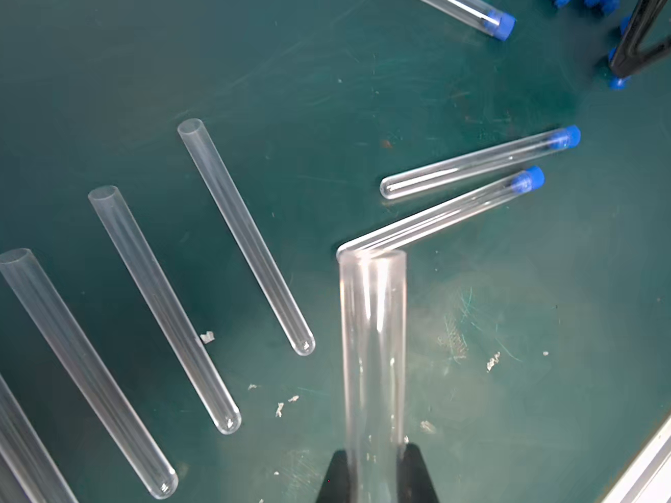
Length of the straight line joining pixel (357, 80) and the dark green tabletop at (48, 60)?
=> Looks like 0.18 m.
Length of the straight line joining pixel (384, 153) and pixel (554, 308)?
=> Looks like 0.16 m.
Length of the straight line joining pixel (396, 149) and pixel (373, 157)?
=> Looks like 0.02 m.
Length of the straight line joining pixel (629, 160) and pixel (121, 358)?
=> Looks like 0.38 m.
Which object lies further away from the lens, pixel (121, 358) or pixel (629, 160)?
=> Pixel (629, 160) sits farther back.
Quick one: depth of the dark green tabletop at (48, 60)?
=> Somewhere near 0.22 m.
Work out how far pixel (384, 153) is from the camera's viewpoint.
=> It's roughly 0.23 m from the lens.
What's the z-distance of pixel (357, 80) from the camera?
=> Depth: 0.24 m.
